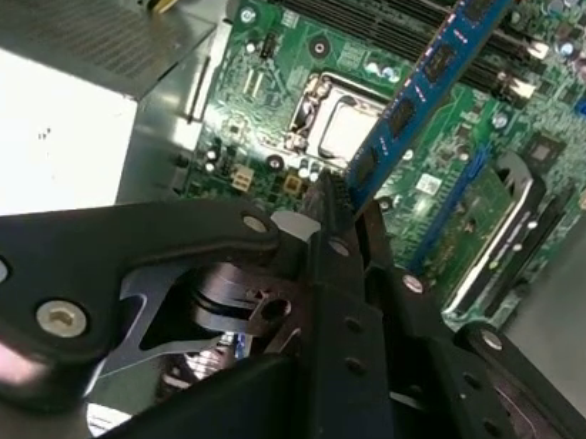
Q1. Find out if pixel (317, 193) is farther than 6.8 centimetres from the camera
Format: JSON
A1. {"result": true}

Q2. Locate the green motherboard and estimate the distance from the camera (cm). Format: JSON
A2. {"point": [275, 83], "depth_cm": 33.2}

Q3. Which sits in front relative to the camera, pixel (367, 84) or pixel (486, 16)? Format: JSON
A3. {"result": "pixel (486, 16)"}

